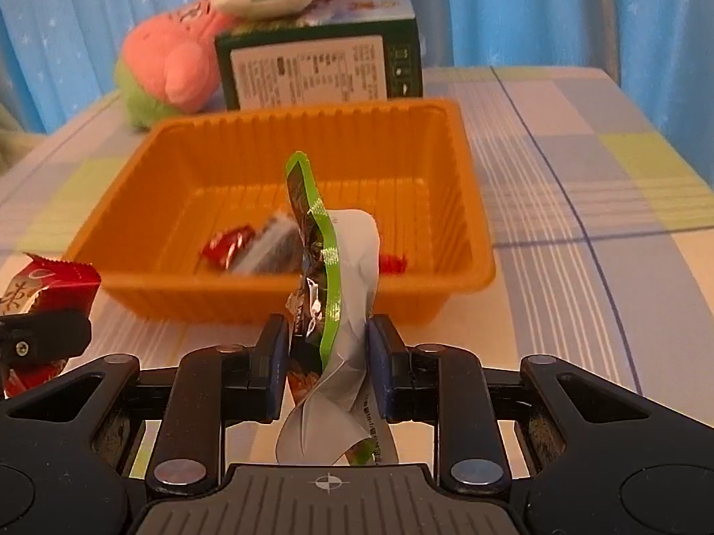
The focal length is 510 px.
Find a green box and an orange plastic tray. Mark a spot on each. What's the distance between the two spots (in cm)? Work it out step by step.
Green box: pixel (346, 49), depth ≈ 47.6 cm
Orange plastic tray: pixel (199, 178), depth ≈ 46.6 cm
Gap across the image ≈ 18.7 cm
Depth gap = 47.6 - 46.6 = 1.0 cm
Straight-line distance = √(gap across the image² + depth gap²) = √(18.7² + 1.0²) = 18.7 cm
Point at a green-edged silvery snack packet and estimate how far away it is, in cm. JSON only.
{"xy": [334, 419], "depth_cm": 12.2}
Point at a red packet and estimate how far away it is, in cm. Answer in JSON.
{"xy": [49, 285], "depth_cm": 17.2}
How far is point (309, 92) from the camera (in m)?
0.503
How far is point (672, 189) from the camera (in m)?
0.386
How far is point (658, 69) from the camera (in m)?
0.674
